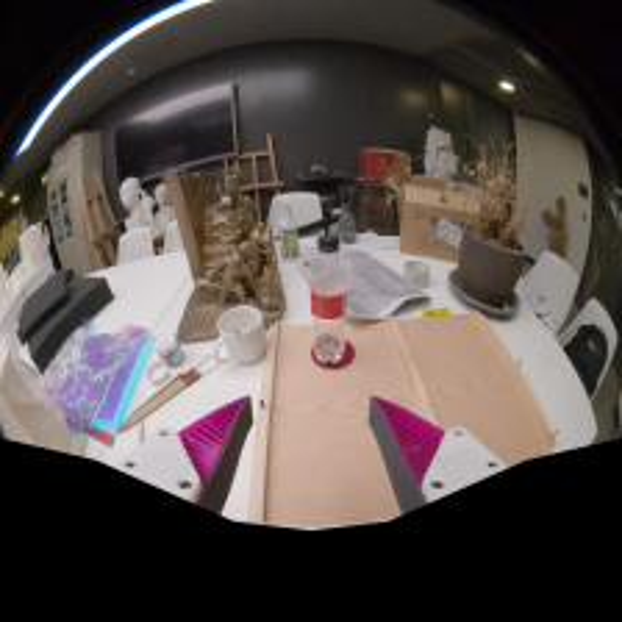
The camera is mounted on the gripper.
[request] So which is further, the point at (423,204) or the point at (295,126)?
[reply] It's the point at (295,126).
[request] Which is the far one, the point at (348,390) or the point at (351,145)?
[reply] The point at (351,145) is further away.
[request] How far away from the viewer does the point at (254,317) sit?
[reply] It's about 48.8 cm away.
